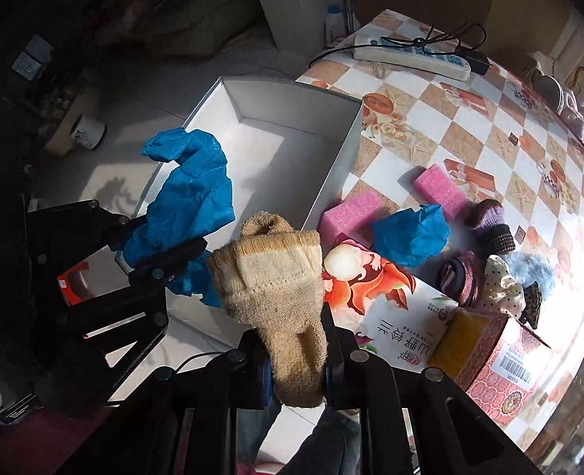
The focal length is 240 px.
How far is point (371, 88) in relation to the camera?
0.333 metres

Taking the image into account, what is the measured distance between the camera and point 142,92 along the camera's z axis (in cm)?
133.4

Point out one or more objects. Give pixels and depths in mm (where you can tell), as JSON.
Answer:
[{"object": "tan knitted sock", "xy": [277, 285], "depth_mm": 85}, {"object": "white box", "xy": [336, 151]}, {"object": "illustrated box", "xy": [391, 305], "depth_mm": 212}, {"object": "checkered table", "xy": [473, 135], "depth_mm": 283}, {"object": "dotted cloth", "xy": [501, 285], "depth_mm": 182}, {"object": "power strip", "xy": [410, 56], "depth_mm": 302}]

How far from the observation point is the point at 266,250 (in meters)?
0.086

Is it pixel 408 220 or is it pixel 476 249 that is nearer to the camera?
pixel 408 220

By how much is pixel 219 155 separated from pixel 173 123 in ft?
4.492

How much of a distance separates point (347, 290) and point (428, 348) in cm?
10.5

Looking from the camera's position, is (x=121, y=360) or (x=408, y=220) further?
(x=408, y=220)

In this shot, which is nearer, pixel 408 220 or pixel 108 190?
pixel 408 220

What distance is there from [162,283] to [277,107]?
28.4cm

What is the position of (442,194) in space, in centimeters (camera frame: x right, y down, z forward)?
(18.9, -5.7, 26.3)

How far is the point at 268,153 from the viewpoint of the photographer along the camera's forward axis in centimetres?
33.9

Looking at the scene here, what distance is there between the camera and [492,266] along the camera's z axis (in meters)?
0.199

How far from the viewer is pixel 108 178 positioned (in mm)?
1219

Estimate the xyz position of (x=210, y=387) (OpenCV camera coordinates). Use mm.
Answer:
(-26, 47, 63)

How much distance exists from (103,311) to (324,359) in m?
0.104

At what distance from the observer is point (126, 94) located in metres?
1.406

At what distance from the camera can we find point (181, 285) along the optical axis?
0.154 meters
